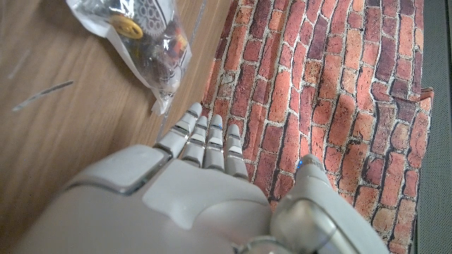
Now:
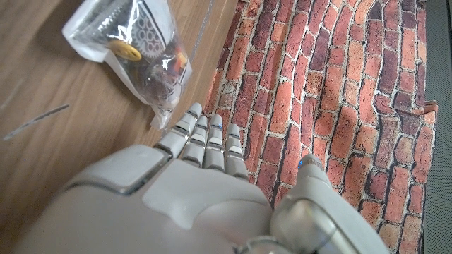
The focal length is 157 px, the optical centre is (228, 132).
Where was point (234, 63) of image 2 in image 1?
[232, 53]
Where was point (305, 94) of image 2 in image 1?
[303, 83]
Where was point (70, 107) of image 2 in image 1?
[75, 84]
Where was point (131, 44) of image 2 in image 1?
[132, 19]
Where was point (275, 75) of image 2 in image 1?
[273, 64]
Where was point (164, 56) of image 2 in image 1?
[164, 36]
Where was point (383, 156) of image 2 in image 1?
[380, 142]
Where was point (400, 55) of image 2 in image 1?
[397, 42]
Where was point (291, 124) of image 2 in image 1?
[289, 113]
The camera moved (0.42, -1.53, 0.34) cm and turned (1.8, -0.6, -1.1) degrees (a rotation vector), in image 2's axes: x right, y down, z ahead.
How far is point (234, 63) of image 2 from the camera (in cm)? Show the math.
Same point in image 1: (232, 53)
Lens distortion: small, but non-square pixels can throw off triangulation
Estimated depth ≈ 61.1 cm
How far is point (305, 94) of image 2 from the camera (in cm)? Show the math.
Same point in image 1: (303, 83)
Lens distortion: small
Without the rotation = (303, 83) rotated by (-1.8, 0.6, 1.1) degrees = (305, 90)
Parallax in y = 90 - 94 = -4 px, too small to triangulate
Estimated depth ≈ 61.6 cm
